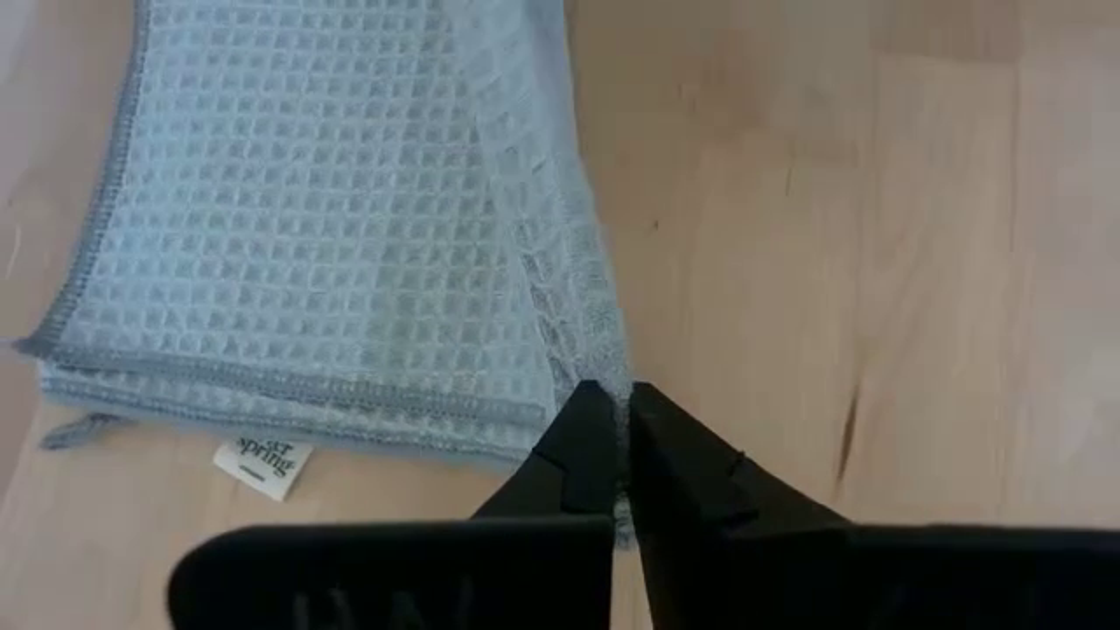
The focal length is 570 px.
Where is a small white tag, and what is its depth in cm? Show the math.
Position in the image: (263, 462)
Edge pixels: (231, 439), (296, 474)
Span in pixels = sqrt((296 - 231)**2 + (474 - 439)**2) = 74 px
Actual span ~ 2.2 cm
Distance = focal length * actual span / span in pixels = 570 * 2.2 / 74 = 16.9 cm
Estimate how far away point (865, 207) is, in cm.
16.9
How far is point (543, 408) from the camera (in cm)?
14.8
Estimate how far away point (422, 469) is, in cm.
15.5
